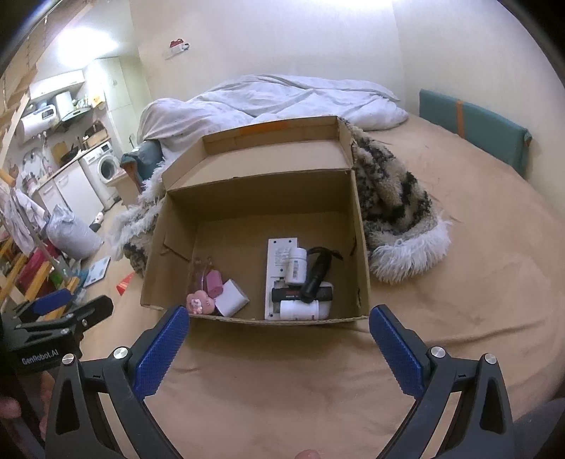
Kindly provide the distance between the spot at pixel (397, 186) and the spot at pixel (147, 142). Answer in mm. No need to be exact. 706 mm
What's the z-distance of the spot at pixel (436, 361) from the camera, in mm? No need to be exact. 56 mm
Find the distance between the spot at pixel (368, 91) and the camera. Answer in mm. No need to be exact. 1122 mm
